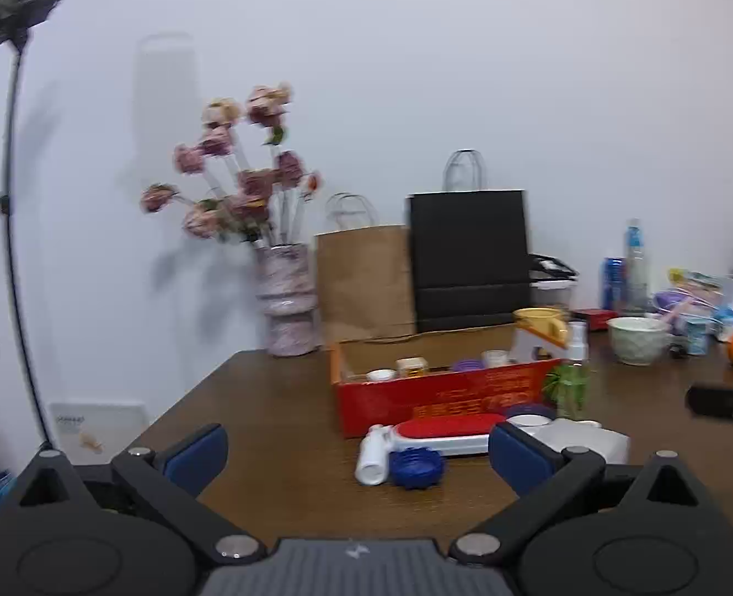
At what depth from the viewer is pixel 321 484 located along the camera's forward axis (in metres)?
0.380

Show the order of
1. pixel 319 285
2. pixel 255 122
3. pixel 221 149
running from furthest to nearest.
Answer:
pixel 319 285, pixel 221 149, pixel 255 122

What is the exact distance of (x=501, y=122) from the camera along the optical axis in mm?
909

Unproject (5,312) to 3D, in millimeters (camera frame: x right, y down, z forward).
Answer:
(-1256, 23, 1023)

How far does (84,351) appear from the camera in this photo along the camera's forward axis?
1.028m

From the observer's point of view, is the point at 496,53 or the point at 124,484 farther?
the point at 496,53

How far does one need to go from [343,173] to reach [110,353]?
82.7 cm

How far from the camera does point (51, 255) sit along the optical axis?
992 mm

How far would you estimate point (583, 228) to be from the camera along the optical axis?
93.4 centimetres

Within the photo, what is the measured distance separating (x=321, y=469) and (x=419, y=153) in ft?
2.482

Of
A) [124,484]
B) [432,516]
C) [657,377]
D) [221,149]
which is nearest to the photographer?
[124,484]

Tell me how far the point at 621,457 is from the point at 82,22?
1694mm

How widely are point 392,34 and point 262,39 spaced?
0.333 meters

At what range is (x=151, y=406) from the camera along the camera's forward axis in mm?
1042

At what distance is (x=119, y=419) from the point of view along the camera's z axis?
1.043m

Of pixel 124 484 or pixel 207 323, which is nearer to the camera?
pixel 124 484

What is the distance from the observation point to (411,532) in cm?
29.4

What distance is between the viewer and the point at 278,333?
88.7cm

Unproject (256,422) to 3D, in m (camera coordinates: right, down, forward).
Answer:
(-0.154, 0.172, 0.543)

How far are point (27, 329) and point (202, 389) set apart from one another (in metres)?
0.891

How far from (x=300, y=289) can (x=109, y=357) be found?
65.5cm

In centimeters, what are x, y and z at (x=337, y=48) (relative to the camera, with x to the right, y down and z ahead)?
(-7.0, -62.9, 89.9)

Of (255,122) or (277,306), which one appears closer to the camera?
(255,122)
